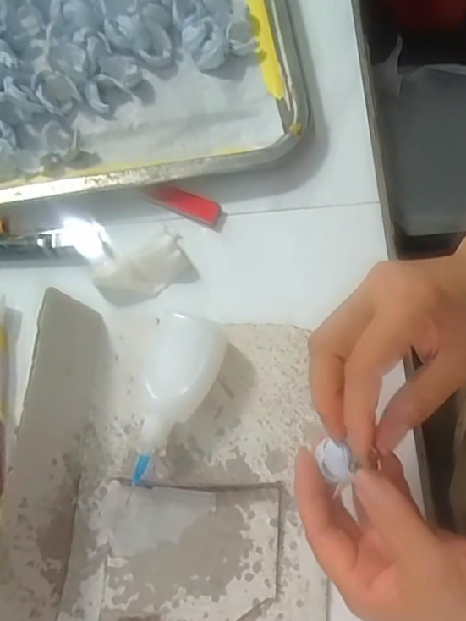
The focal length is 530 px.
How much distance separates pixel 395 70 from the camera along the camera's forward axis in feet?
2.47

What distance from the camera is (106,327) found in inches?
14.57

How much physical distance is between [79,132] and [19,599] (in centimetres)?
30.9

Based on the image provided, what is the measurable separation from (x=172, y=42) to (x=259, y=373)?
0.25 m

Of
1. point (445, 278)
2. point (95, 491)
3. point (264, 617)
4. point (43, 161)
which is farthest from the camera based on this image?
point (43, 161)

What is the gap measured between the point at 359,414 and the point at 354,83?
0.29m

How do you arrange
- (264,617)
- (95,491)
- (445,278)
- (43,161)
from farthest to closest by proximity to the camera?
(43,161), (95,491), (264,617), (445,278)

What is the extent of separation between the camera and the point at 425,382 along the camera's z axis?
0.24 metres

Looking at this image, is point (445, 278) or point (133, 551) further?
point (133, 551)

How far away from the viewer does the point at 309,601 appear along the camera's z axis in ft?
0.94

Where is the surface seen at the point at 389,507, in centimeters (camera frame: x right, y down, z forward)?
(7.4, 9.3, 23.0)

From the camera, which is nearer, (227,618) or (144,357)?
(227,618)

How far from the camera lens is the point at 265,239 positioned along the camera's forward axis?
1.292ft

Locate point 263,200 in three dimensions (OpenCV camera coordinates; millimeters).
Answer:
(25, -73, 393)

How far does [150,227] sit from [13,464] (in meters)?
0.18

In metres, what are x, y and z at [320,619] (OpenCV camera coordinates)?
(0.050, 0.181, 0.280)

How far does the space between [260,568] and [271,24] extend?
1.253 ft

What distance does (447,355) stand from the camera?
0.24 meters

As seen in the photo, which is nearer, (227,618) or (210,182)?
(227,618)

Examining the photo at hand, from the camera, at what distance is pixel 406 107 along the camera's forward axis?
2.650 ft

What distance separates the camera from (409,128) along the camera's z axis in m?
0.81

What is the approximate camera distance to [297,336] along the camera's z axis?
0.35m
